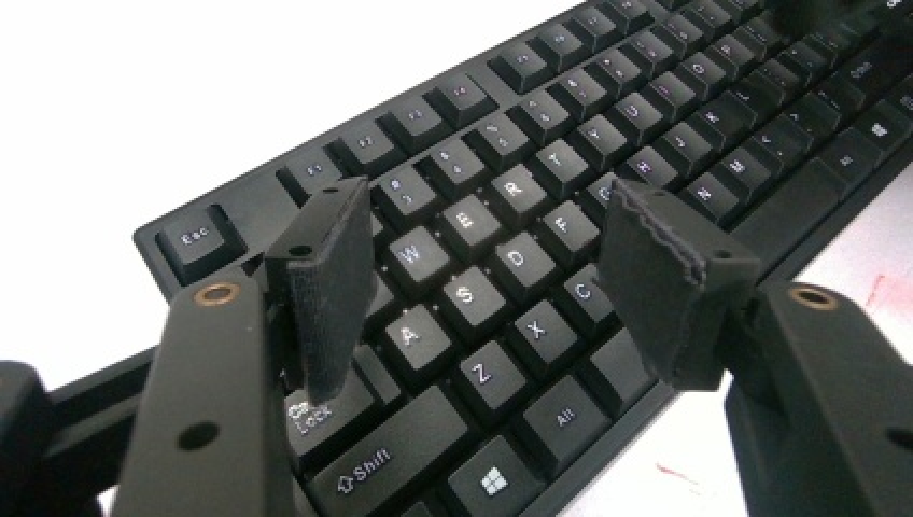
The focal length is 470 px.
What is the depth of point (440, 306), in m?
0.129
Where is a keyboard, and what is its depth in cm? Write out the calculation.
Position in the image: (657, 91)
Edge pixels: (477, 57), (657, 413)
Size in the image = sqrt((657 - 477)^2 + (413 - 57)^2) = 399 px
Physical size: about 13.1 cm
Depth = focal length * physical size / size in the image = 470 * 13.1 / 399 = 15.4 cm
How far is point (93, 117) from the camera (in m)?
0.164
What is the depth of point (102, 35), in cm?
18.1
